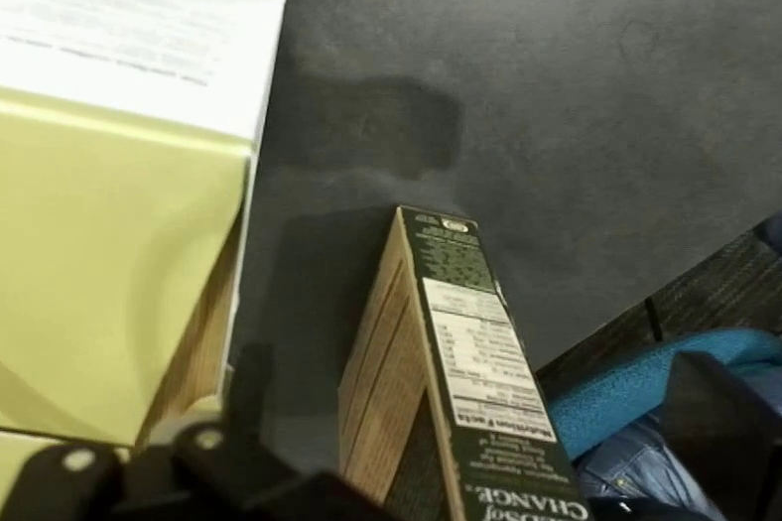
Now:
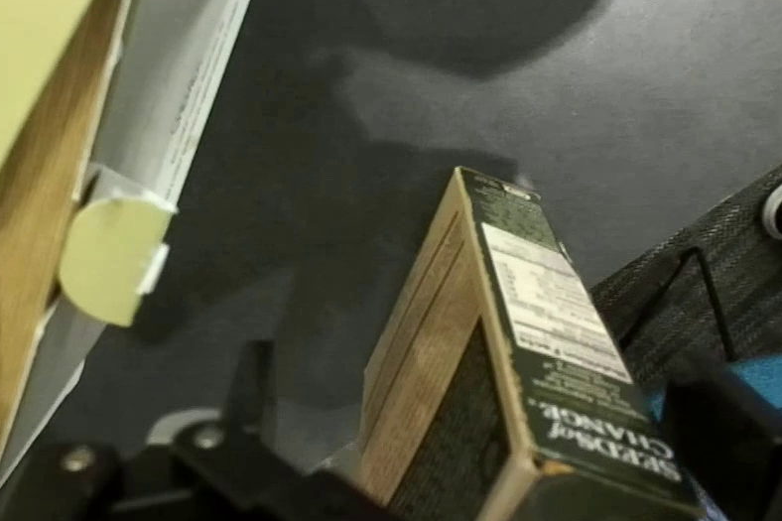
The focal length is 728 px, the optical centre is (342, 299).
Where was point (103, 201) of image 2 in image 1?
out of view
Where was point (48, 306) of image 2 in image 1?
out of view
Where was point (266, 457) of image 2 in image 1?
on the gripper
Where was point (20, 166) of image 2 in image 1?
out of view
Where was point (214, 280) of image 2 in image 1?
hidden
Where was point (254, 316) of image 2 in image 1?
hidden
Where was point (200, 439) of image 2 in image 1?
on the gripper
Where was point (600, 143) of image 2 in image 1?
hidden
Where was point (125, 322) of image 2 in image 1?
out of view
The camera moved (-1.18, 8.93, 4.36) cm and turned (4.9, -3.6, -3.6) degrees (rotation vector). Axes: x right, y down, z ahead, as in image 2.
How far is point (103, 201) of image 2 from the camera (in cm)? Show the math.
Same point in image 1: out of view, so can't triangulate
Depth by eye ≈ 14.4 cm
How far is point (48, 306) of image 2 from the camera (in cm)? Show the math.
Same point in image 1: out of view, so can't triangulate
Depth by eye ≈ 15.1 cm
